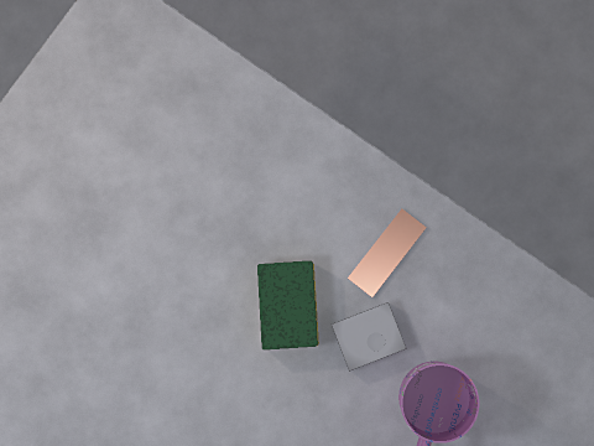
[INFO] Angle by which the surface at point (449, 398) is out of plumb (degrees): 90 deg
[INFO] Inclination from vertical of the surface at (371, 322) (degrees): 90 deg
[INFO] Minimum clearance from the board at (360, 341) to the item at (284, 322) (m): 0.015m
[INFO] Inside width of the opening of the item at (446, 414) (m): 0.074m
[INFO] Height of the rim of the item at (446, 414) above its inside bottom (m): 0.077m
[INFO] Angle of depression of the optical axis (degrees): 83 deg
